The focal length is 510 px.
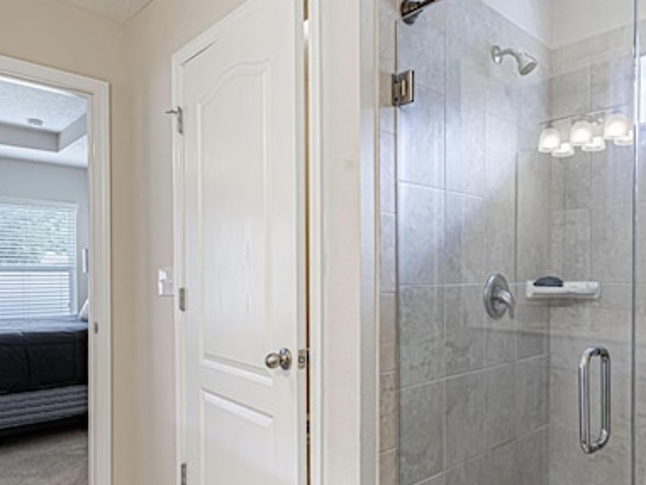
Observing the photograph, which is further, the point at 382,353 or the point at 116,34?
the point at 116,34

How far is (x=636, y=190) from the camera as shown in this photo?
64.2 inches

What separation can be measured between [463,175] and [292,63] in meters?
0.67

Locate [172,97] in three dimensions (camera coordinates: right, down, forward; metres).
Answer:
(-0.66, -0.65, 2.43)

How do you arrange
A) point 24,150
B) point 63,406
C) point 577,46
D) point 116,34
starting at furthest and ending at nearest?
point 24,150
point 63,406
point 116,34
point 577,46

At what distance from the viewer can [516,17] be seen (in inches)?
69.5

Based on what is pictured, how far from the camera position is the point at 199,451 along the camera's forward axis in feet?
7.04

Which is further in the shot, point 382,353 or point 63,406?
point 63,406

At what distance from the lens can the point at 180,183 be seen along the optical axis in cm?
233

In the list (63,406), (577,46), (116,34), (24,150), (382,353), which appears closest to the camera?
(382,353)

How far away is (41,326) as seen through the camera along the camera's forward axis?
449cm

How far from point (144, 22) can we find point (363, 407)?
2250 mm

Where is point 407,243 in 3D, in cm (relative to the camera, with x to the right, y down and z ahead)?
(27, 0, 157)

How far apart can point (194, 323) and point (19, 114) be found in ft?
13.4

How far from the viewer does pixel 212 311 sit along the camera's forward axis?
6.81 feet

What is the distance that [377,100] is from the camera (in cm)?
151

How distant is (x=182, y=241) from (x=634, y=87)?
73.9 inches

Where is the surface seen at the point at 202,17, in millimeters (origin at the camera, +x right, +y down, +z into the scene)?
(-487, -937, 2260)

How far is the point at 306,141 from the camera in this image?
164 centimetres

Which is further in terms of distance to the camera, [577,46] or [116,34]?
[116,34]

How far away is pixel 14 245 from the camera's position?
21.6 ft

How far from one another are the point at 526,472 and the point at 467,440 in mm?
344

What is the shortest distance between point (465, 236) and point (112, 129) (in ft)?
6.49
